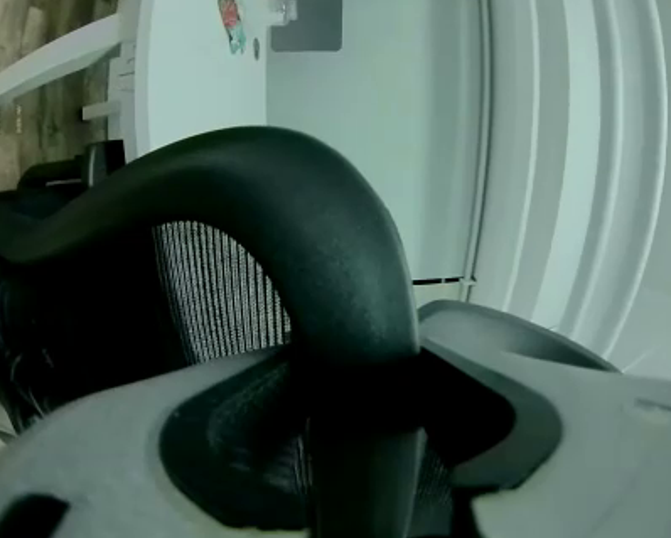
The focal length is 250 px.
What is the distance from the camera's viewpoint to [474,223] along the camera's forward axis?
118.7cm

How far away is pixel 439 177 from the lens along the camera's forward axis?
1104 millimetres

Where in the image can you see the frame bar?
[312, 233]

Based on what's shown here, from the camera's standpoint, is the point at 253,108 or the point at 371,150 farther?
the point at 371,150

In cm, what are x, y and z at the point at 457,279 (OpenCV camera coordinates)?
(67.7, 7.2, 134.8)

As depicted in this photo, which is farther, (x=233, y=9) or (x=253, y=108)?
(x=253, y=108)

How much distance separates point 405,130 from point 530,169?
61.3 centimetres

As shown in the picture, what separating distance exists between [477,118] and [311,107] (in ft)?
2.64

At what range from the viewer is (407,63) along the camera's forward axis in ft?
2.85

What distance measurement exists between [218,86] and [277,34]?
41.7 cm

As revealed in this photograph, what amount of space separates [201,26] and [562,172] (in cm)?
132.4

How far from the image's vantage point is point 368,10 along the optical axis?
0.76 metres

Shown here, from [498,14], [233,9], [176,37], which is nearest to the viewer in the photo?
[176,37]

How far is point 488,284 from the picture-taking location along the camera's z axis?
123.1 cm

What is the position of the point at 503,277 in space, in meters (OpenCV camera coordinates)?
(0.830, 0.068, 1.141)

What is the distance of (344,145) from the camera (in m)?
1.03

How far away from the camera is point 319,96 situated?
3.054 ft

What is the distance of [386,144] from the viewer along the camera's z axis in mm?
1030
